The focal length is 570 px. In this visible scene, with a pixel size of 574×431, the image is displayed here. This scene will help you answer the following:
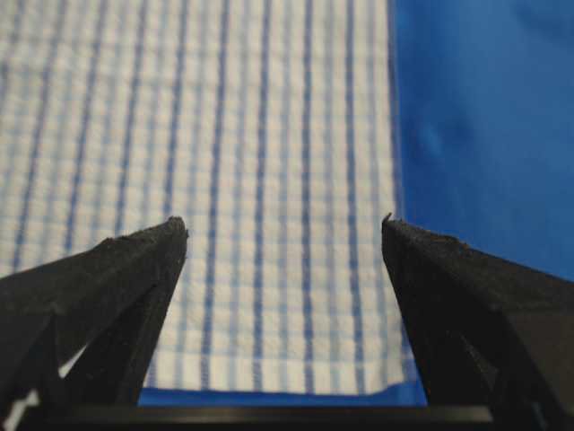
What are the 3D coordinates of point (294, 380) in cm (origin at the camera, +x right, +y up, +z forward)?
(0.9, -8.3, 28.2)

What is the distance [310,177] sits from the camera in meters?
0.32

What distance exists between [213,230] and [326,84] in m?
0.11

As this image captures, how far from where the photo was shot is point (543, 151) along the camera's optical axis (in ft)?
1.06

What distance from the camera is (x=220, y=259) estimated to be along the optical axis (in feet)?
0.98

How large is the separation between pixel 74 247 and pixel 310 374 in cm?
13.8

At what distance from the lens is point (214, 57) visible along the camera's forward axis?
1.098 feet

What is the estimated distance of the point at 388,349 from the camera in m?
0.29

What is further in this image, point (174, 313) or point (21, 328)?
point (174, 313)

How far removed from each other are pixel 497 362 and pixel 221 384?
0.21m

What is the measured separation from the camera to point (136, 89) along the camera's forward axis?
327 millimetres

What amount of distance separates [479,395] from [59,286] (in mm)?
88

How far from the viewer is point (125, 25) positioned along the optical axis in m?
0.34

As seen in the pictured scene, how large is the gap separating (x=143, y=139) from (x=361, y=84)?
129 mm

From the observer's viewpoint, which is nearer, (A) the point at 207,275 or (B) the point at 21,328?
(B) the point at 21,328

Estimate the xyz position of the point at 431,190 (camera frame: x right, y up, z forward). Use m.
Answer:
(0.085, 0.011, 0.314)

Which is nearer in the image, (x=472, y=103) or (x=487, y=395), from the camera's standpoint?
(x=487, y=395)

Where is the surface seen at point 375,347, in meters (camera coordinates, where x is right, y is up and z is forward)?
(0.050, -0.068, 0.288)

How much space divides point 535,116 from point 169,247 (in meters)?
0.26

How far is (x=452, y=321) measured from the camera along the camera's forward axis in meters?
0.11

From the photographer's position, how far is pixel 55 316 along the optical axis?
0.304 feet
